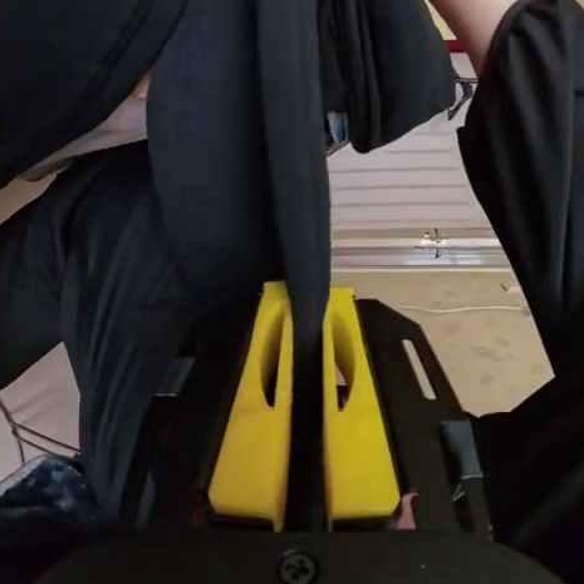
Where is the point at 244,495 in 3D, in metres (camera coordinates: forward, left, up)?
(0.063, 0.010, -0.039)

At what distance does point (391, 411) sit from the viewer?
0.078 m

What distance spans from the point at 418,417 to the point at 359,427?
0.046 feet

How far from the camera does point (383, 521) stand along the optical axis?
0.060m

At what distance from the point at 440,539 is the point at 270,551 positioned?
1.10 inches

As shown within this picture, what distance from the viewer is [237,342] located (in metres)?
0.096

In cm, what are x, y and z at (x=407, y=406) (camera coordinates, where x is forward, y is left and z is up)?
(7.8, -2.7, -2.7)

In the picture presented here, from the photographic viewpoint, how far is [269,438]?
73mm

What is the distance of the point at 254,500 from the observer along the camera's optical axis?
0.203ft

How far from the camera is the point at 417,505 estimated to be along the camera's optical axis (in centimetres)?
5.9

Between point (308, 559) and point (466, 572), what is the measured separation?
26 mm

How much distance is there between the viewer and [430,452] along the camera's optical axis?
68mm

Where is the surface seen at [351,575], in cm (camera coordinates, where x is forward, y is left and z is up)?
(4.4, -0.8, -4.4)

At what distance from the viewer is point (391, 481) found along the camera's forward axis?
2.52 inches

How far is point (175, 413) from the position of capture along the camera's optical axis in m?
0.078

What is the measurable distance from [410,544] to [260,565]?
2.4cm
